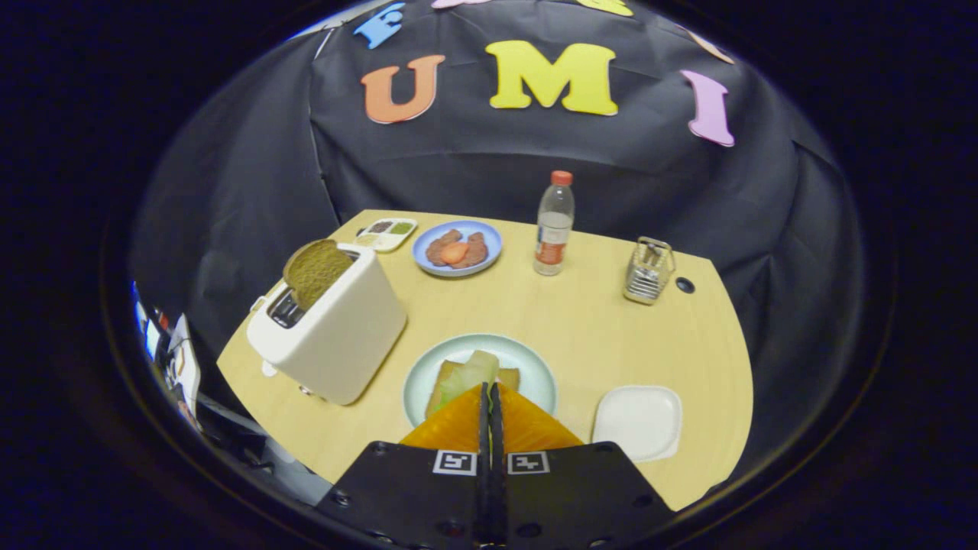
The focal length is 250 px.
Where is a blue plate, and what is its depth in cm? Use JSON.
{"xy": [467, 226], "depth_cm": 63.3}
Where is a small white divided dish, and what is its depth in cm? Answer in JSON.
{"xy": [639, 409], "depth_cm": 25.8}
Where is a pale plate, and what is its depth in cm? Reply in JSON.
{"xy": [517, 357], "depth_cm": 33.9}
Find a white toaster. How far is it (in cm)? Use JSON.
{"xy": [327, 344], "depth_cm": 23.2}
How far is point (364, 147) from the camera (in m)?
0.670
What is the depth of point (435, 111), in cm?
57.2
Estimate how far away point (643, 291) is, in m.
0.421
